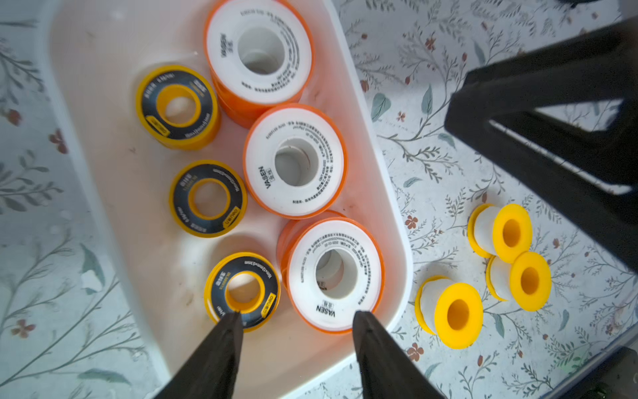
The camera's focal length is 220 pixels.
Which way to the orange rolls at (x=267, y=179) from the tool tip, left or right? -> left
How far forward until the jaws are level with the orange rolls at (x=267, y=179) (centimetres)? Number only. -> 6.7
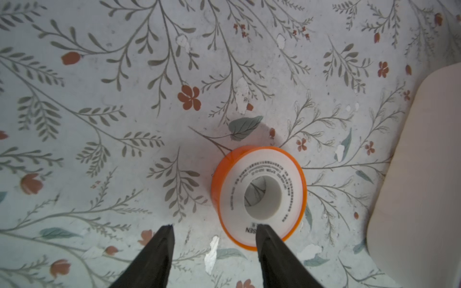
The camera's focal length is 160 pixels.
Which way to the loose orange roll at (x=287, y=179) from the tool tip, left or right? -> right
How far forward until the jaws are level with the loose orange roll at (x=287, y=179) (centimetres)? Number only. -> 3.3
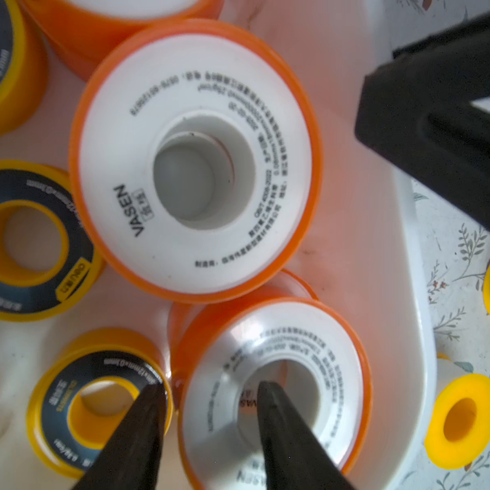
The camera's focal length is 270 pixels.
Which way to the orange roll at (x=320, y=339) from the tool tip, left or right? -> right
